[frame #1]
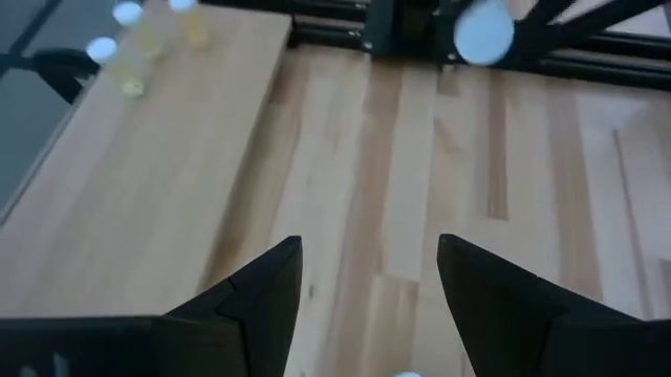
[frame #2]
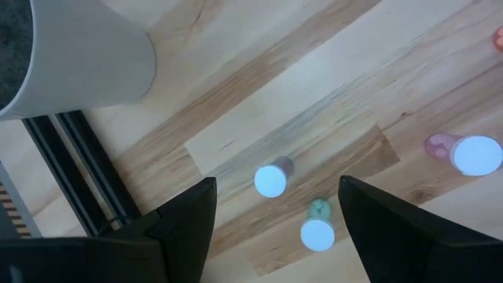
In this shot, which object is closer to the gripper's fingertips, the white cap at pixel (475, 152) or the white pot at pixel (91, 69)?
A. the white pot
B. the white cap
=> B
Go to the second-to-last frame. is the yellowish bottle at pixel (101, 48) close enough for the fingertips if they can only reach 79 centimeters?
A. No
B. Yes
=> B
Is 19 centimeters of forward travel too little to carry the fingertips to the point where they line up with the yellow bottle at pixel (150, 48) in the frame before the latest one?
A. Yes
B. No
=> A
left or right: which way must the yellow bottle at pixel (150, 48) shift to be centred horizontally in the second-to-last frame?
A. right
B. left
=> A
